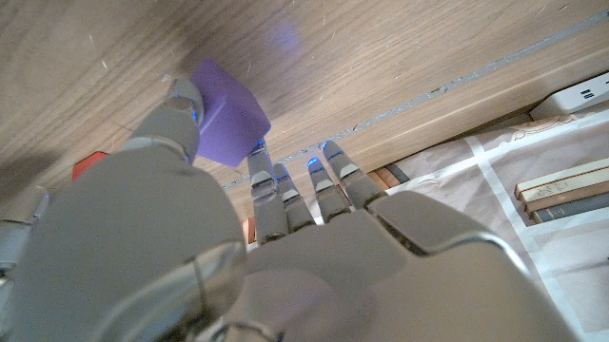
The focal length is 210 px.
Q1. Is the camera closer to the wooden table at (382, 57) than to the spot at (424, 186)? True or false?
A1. True.

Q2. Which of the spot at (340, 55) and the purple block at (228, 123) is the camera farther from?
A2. The spot at (340, 55).

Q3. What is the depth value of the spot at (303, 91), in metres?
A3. 0.22m.

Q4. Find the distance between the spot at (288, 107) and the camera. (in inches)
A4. 9in.

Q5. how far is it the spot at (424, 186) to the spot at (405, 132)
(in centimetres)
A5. 17cm.

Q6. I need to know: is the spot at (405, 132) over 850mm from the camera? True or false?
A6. False.

